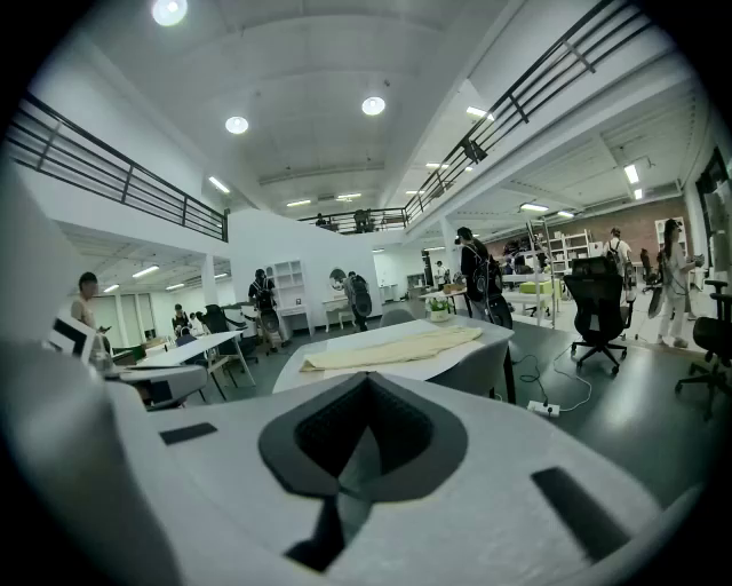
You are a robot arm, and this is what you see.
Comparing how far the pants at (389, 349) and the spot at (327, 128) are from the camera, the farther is the spot at (327, 128).
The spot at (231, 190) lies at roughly 4.4 meters from the camera.
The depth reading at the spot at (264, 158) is 4.8 meters.
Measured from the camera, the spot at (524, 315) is 3.1 meters away.
